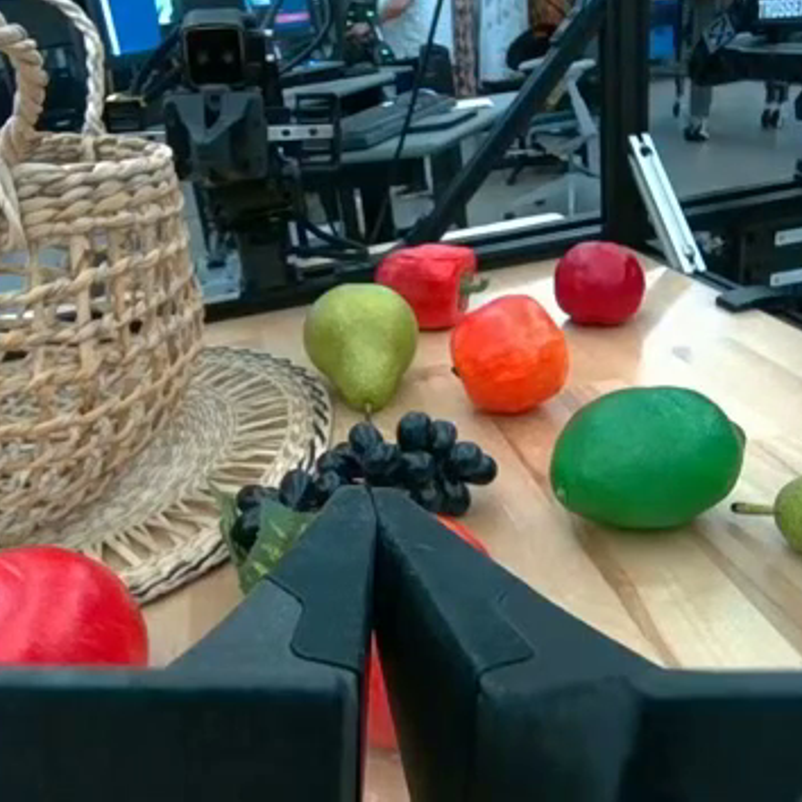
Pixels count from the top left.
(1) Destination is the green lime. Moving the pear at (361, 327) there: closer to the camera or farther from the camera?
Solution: Closer.
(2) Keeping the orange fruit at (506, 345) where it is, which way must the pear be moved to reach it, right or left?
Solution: Right.
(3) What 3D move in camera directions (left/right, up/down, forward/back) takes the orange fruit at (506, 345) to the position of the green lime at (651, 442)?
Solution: Right by 29 millimeters / down by 51 millimeters / back by 119 millimeters.
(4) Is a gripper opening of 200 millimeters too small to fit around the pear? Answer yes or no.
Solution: No.
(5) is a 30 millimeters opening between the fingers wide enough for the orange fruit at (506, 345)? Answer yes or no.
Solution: No.
